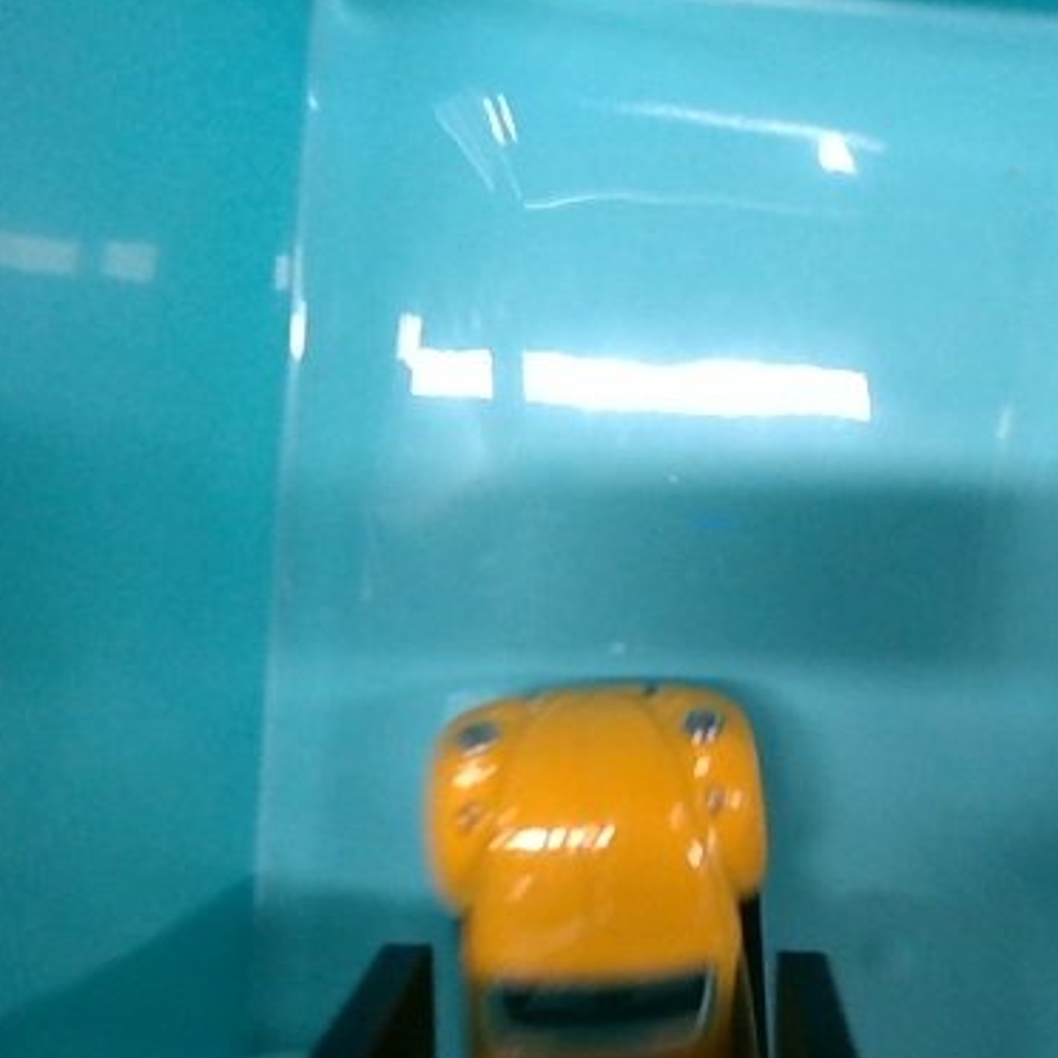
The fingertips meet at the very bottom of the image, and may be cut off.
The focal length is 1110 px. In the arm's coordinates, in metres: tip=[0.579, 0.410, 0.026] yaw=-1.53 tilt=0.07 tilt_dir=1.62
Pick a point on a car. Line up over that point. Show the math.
Car: pixel (598, 874)
Going straight down, the gripper lands at: (602, 1048)
Error right in the picture ≈ 0.002 m
Error up in the picture ≈ 0.033 m
Picture right, in the arm's axes = (cos(yaw), sin(yaw)) = (cos(-1.53), sin(-1.53)) = (0.041, -0.999)
Picture up, in the arm's axes = (-sin(yaw), cos(yaw)) = (0.999, 0.041)
Move = error right × picture right + error up × picture up = 0.002 × (0.041, -0.999) + 0.033 × (0.999, 0.041) = (0.033, -0.001) m
New position = tip + move = (0.579, 0.410) + (0.033, -0.001) = (0.612, 0.409) m
Distance to move = √(0.033² + (-0.001)²) = 0.033 m
Already lined up (within 0.02 m)? 0.033 ≥ 0.02, so no
